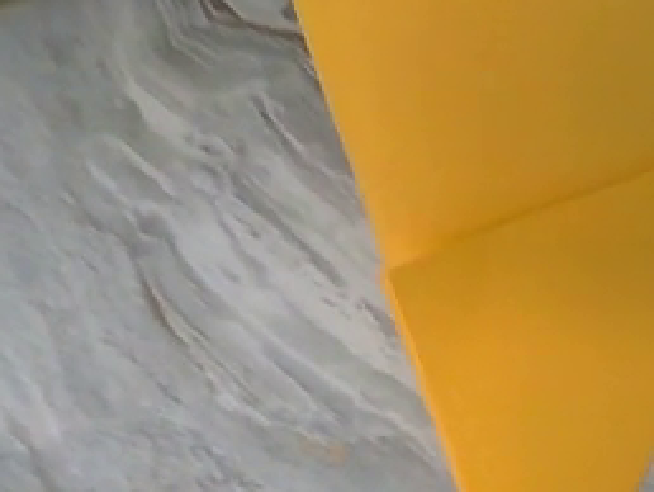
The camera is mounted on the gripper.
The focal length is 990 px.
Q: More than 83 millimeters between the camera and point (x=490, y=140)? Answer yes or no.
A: Yes.
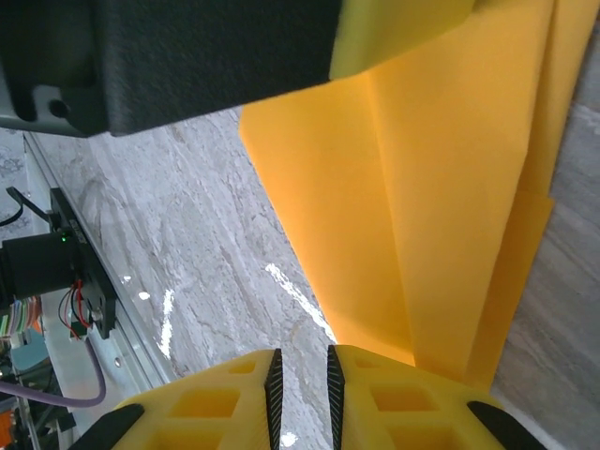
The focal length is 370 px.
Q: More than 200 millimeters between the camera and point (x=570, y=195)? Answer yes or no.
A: No.
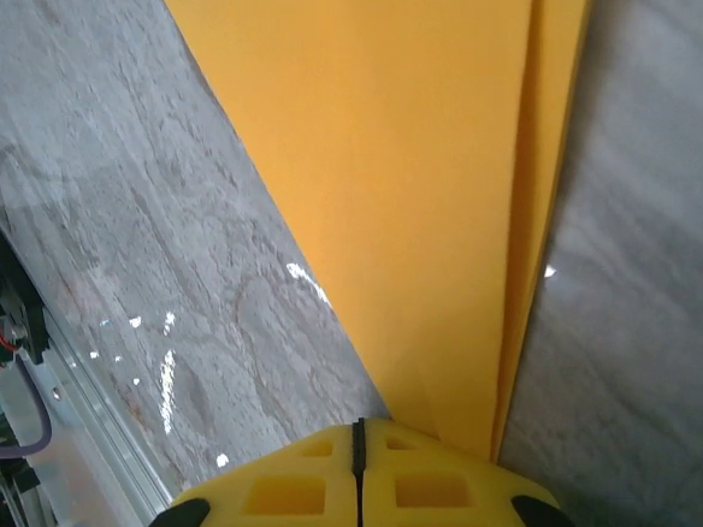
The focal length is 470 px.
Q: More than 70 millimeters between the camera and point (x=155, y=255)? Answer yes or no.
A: Yes.
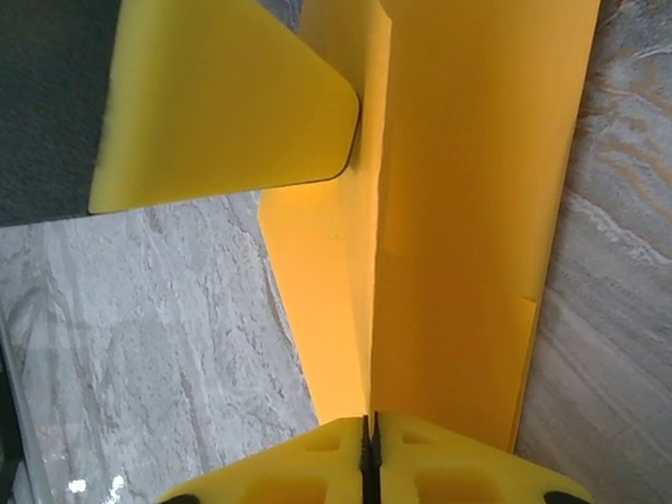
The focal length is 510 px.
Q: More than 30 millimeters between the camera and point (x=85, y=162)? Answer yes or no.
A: Yes.
